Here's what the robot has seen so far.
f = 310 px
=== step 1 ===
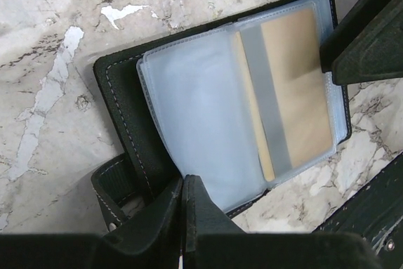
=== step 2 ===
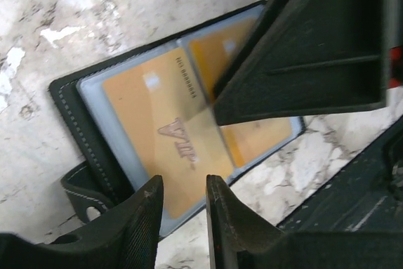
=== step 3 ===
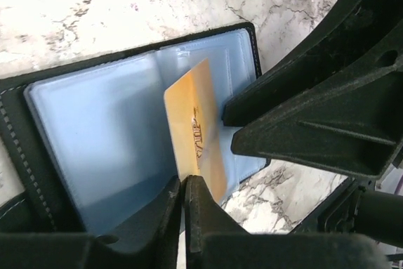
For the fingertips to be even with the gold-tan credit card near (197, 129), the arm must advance 2.4 cm.
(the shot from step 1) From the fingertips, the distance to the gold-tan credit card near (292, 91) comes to 8.1 cm.
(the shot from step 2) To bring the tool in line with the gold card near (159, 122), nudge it left.
